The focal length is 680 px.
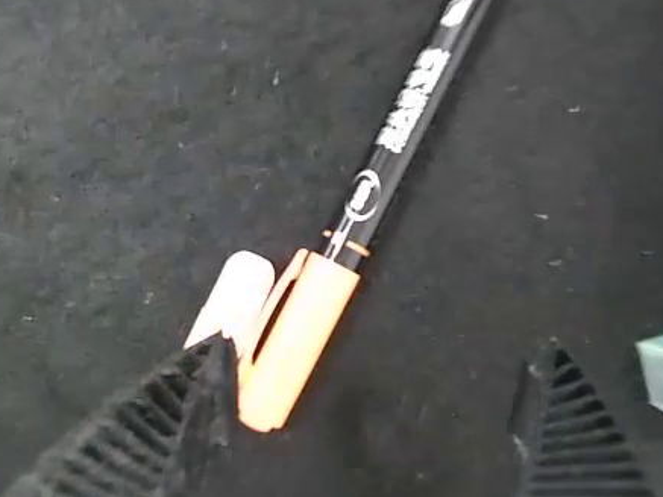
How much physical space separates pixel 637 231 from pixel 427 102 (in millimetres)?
57

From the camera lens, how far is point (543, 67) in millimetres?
155

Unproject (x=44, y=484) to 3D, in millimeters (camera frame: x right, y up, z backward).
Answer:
(-39, -32, -91)

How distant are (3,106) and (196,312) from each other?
0.06 meters

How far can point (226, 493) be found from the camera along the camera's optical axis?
150 mm

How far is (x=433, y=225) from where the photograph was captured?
152 mm

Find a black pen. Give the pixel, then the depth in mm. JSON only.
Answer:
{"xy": [393, 137], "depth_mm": 146}

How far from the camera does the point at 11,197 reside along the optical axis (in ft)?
0.46

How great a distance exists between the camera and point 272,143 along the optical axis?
14.6 centimetres

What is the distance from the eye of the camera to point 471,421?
0.15 m

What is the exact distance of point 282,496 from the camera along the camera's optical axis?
15.1cm

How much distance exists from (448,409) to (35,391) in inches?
3.56

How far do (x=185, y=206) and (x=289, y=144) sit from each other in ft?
0.08

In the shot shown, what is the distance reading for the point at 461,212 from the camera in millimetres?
153

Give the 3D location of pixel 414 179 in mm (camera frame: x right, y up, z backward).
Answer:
(18, 15, -151)

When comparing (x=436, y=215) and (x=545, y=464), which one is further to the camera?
(x=436, y=215)

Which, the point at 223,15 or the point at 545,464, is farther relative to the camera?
the point at 223,15
